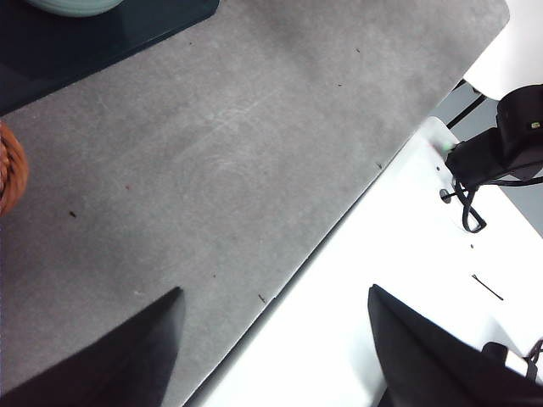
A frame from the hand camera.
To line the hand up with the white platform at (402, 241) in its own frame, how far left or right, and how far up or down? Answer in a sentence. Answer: Shift 14 centimetres right and 12 centimetres down.
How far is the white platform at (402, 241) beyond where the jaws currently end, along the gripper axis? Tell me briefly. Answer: 28 centimetres ahead.
